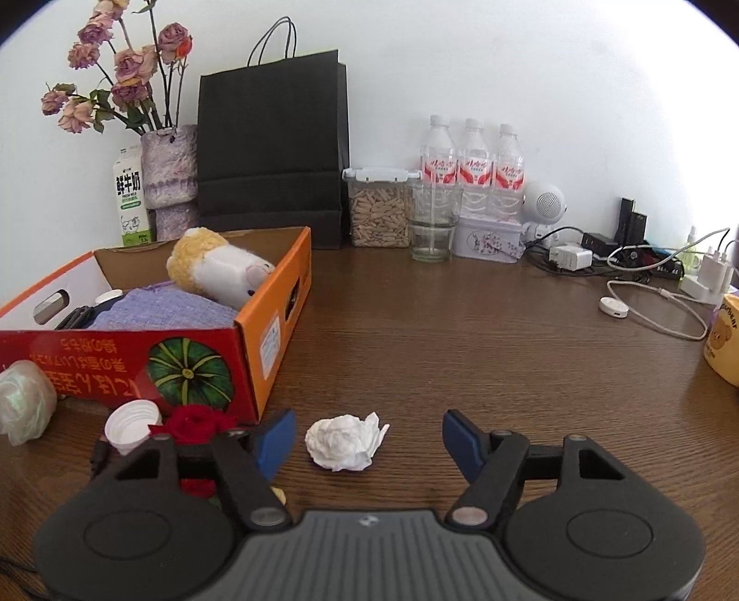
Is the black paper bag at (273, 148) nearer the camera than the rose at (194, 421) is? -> No
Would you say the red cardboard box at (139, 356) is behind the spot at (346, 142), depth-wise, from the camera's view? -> No
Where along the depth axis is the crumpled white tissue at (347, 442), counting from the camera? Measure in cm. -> Somewhere near 17.1 cm.
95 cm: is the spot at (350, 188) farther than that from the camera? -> No
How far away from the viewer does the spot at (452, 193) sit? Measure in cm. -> It's 44.9 cm away.
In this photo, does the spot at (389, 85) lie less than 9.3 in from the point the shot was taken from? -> No
